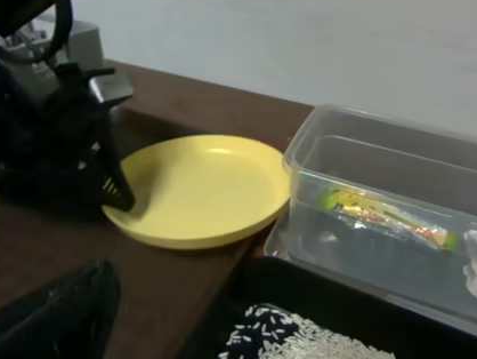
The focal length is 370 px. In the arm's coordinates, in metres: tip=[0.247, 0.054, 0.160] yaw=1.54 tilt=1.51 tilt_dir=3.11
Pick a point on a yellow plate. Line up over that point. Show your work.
Yellow plate: pixel (209, 180)
Going straight down, the gripper lands: below the picture
Offset right in the picture ≈ -0.079 m
Offset up in the picture ≈ 0.273 m
Picture right, in the arm's axes = (cos(yaw), sin(yaw)) = (cos(1.54), sin(1.54)) = (0.031, 1.000)
Picture up, in the arm's axes = (-sin(yaw), cos(yaw)) = (-1.000, 0.031)
Move = offset right * picture right + offset up * picture up = -0.079 * (0.031, 1.000) + 0.273 * (-1.000, 0.031) = (-0.275, -0.071) m
New position = tip + move = (0.247, 0.054) + (-0.275, -0.071) = (-0.028, -0.017) m
Length of the move = sqrt((-0.275)^2 + (-0.071)^2) = 0.284 m
Already lined up (within 0.02 m)? 0.284 >= 0.02, so no
